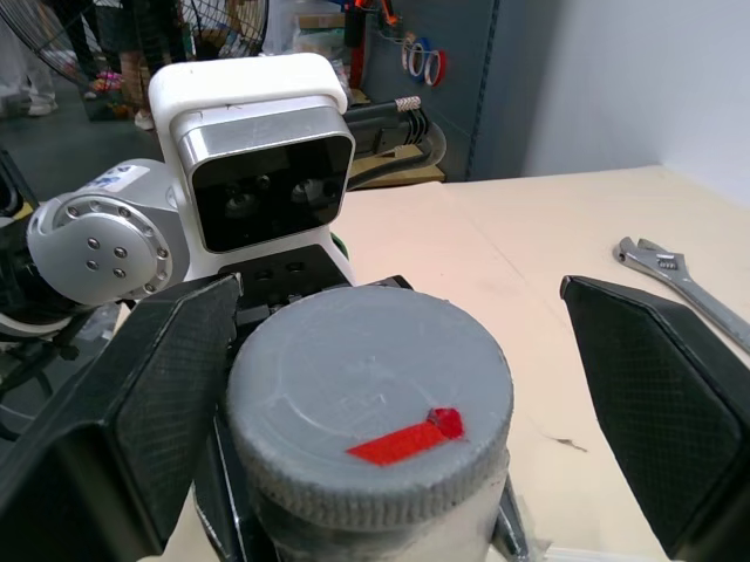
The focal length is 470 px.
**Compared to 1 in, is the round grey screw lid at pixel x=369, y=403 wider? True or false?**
true

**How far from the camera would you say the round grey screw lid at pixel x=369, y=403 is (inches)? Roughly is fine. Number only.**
3

